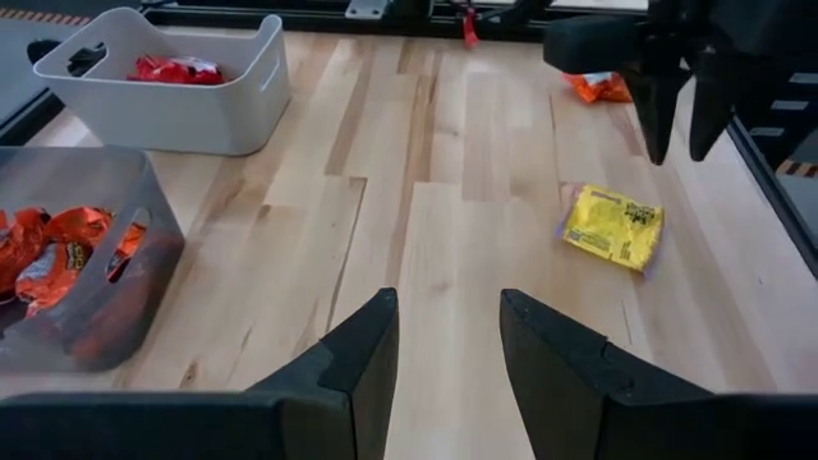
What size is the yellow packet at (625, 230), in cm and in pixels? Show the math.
True size ≈ 7.3 cm
Endpoints: (569, 211), (658, 242)
Apparent size = √((658 − 569)² + (242 − 211)²) = 94 px
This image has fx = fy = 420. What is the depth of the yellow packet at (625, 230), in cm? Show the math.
Distance = focal length × true size ÷ apparent size = 420 × 7.3 ÷ 94 = 32.6 cm
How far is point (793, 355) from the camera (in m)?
0.28
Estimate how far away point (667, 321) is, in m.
0.29
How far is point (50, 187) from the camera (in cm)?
31.6
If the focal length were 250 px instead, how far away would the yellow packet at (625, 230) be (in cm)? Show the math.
Distance = focal length × true size ÷ apparent size = 250 × 7.3 ÷ 94 = 19.4 cm
